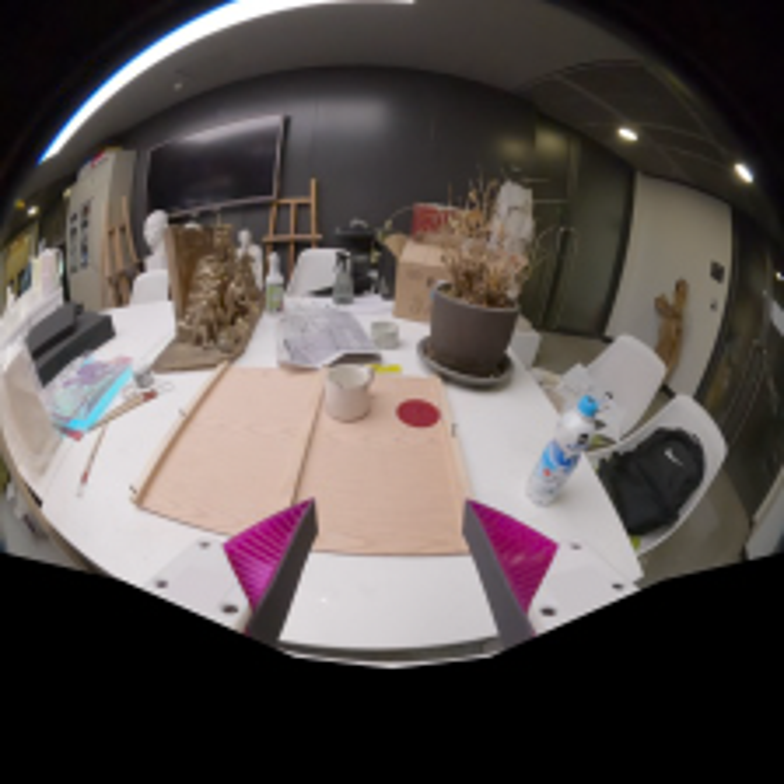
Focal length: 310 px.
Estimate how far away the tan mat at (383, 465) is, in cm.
52.7
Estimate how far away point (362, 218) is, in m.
2.336
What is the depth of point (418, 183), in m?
2.206
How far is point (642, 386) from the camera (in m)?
1.046
